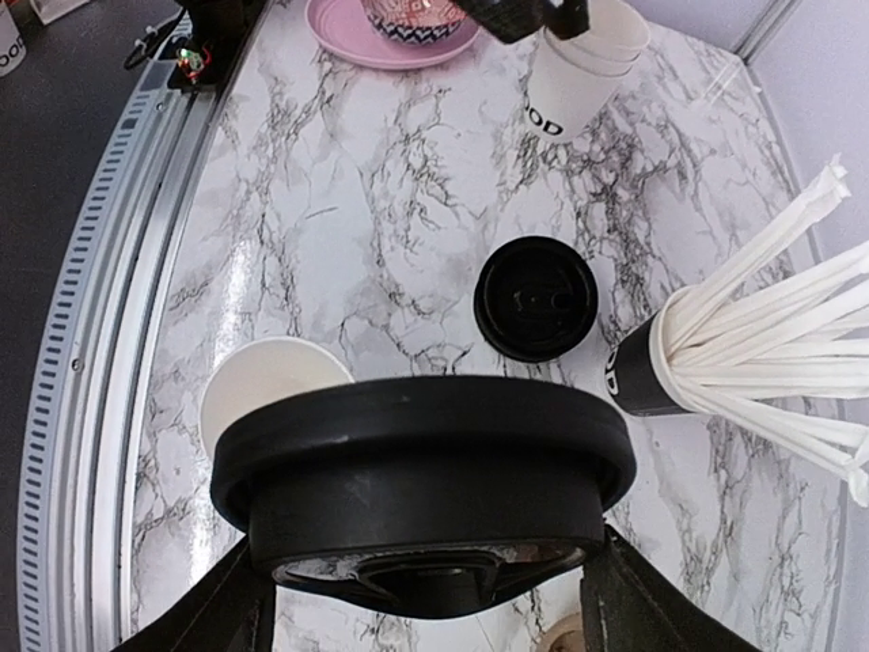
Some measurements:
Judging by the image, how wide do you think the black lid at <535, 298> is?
3.4in
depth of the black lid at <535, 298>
13.6in
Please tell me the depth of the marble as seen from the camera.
15.5in
